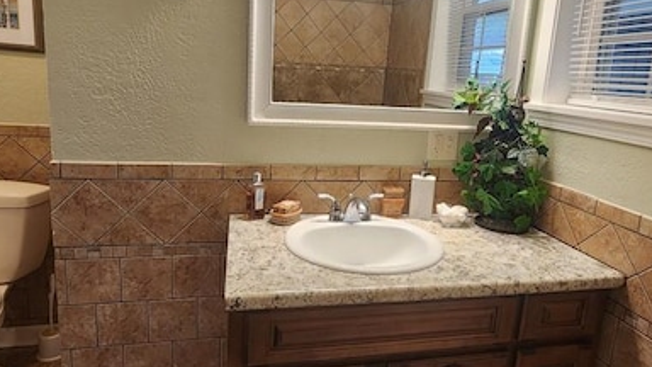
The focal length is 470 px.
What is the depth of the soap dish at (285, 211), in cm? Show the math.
Opposite edges: (269, 212), (302, 212)
True span ≈ 10.5 cm
Span in pixels = 302 − 269 = 33 px
Distance = focal length × true span / span in pixels = 470 × 10.5 / 33 = 149.5 cm
